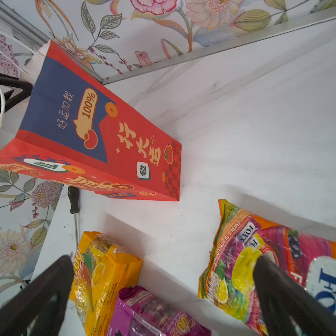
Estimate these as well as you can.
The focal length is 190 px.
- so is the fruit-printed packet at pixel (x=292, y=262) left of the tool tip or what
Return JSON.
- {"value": false}
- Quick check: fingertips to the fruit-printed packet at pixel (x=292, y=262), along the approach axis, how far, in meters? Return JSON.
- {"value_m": 0.073}
